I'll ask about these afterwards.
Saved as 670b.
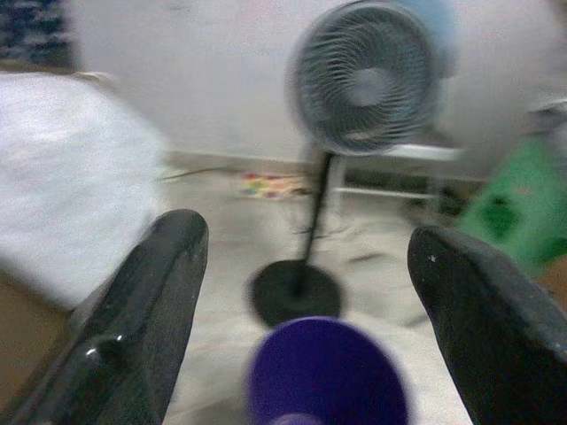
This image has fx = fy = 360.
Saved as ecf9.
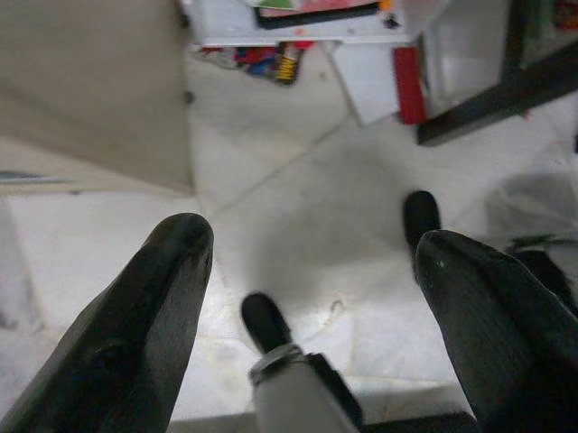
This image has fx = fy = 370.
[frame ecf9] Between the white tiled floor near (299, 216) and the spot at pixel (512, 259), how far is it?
60.9 cm or so.
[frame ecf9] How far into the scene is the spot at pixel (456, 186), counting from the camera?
It's roughly 70.7 cm from the lens.
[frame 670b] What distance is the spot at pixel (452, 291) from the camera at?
It's 7.7 cm away.
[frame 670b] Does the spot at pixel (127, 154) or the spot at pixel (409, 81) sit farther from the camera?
My answer is the spot at pixel (409, 81).
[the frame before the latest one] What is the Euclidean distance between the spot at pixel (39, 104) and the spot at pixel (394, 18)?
Looks like 54.6 cm.
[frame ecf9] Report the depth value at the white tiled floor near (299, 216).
Its depth is about 68.6 cm.
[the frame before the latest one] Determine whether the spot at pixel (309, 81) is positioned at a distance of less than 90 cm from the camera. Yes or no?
yes
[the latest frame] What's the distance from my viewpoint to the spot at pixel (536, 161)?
Looks like 72.5 cm.
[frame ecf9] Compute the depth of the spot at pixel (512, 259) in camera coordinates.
I'd estimate 7.8 cm.
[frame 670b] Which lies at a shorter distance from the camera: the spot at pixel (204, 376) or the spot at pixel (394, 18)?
Looks like the spot at pixel (394, 18).
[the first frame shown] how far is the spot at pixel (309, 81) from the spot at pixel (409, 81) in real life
roughly 17.7 cm
